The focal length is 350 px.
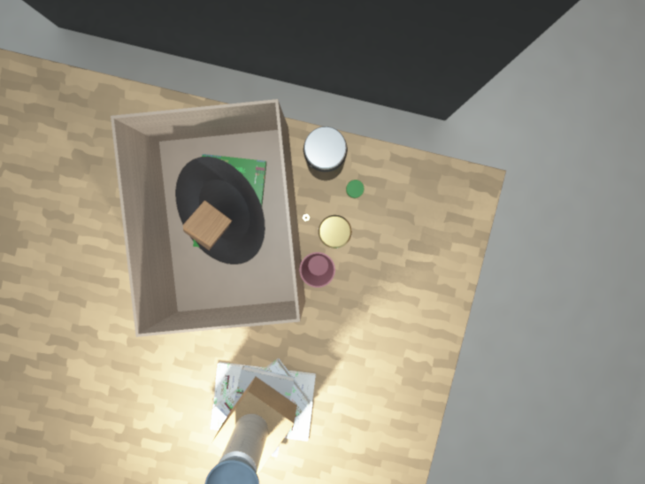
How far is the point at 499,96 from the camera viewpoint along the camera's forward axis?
4.675ft

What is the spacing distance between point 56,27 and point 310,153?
153.1 cm

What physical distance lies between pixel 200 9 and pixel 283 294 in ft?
2.933

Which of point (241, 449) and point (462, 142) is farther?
point (462, 142)

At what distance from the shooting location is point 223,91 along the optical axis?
56.53 inches

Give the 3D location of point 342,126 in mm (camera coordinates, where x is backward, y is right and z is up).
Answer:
(-1437, 84, 485)

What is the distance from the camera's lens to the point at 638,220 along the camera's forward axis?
4.729 feet

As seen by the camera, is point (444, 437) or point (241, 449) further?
point (444, 437)

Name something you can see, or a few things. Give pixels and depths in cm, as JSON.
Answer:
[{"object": "can", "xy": [334, 231], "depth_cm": 66.8}, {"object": "cylinder", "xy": [355, 188], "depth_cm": 76.3}, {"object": "block", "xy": [206, 225], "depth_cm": 66.0}, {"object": "jar", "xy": [325, 153], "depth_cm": 63.5}]

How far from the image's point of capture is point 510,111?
1.427 metres

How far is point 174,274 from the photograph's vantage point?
0.795m

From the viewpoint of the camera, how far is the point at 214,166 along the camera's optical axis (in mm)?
674

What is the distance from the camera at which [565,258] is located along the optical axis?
1451 mm

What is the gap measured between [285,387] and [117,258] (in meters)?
0.481

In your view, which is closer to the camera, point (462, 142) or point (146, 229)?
point (146, 229)

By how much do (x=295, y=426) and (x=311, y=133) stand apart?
0.649m

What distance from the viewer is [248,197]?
0.674m

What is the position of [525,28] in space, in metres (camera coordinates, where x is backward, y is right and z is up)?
(-0.780, 0.462, 0.487)
